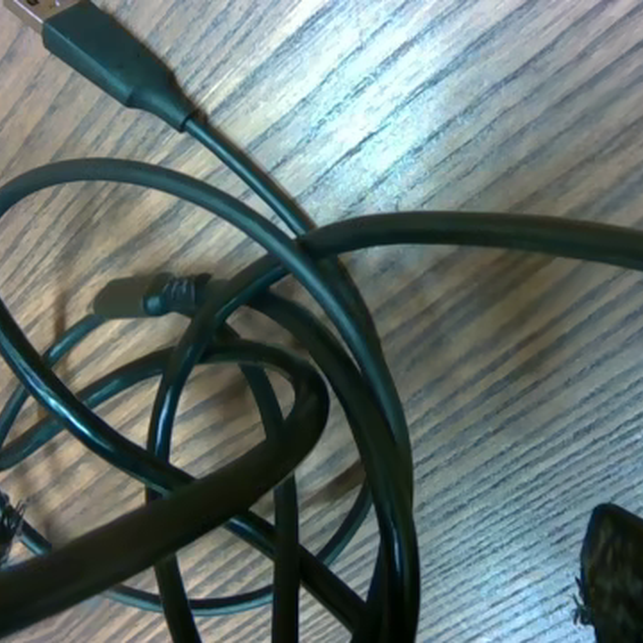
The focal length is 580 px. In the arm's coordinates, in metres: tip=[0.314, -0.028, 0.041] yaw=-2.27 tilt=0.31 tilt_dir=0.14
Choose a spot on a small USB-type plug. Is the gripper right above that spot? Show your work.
Small USB-type plug: pixel (88, 38)
Where the gripper would land: (353, 414)
Gap right in the picture ≈ -0.065 m
Gap up in the picture ≈ 0.089 m
Picture right, in the arm's axes = (cos(yaw), sin(yaw)) = (cos(-2.27), sin(-2.27)) = (-0.644, -0.765)
Picture up, in the arm's axes = (-sin(yaw), cos(yaw)) = (0.765, -0.644)
Move = gap right × picture right + gap up × picture up = -0.065 × (-0.644, -0.765) + 0.089 × (0.765, -0.644) = (0.110, -0.008) m
Target = tip + move = (0.314, -0.028) + (0.110, -0.008) = (0.424, -0.036) m
Length of the move = √(0.110² + (-0.008)²) = 0.110 m
Lined up (within 0.02 m)? 0.110 ≥ 0.02, so no
